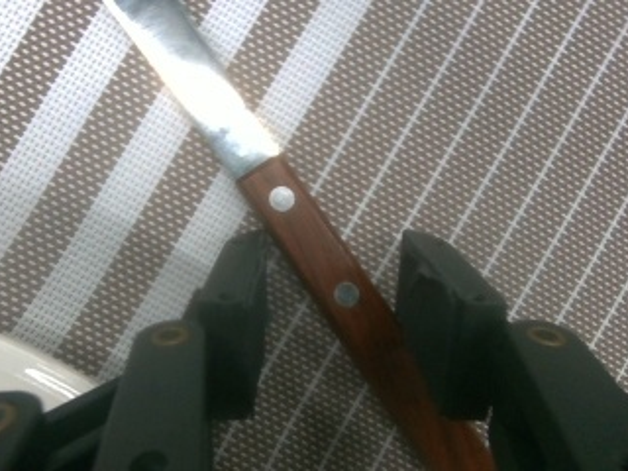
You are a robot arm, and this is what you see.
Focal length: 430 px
What's the range from the camera to the wooden handle at (322,269)? No need to be exact. 9 centimeters.
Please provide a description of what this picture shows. A knife with a brown handle lies on a brown and white striped woven surface between the dark jaws of a gripper, with part of a pale, rounded object visible at the left edge.
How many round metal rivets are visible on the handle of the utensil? Two rivets.
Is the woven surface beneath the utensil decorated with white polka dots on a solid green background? No, the woven surface has white stripes on a brownish background.
